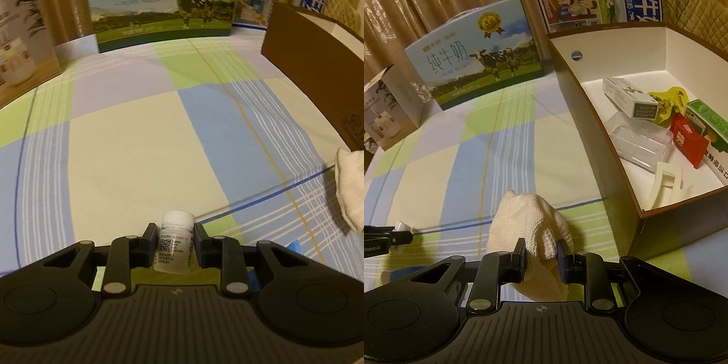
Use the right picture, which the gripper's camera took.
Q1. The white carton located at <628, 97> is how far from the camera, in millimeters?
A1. Depth: 238 millimeters.

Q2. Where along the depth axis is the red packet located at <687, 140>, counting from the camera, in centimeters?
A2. 21.1 centimeters, roughly.

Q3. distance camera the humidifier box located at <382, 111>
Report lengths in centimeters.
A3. Approximately 37.9 centimeters.

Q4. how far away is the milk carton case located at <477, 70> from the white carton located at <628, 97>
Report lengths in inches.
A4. It's about 13.2 inches.

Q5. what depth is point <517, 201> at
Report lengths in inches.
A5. It's 6.0 inches away.

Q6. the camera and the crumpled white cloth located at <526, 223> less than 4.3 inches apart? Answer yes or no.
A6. no

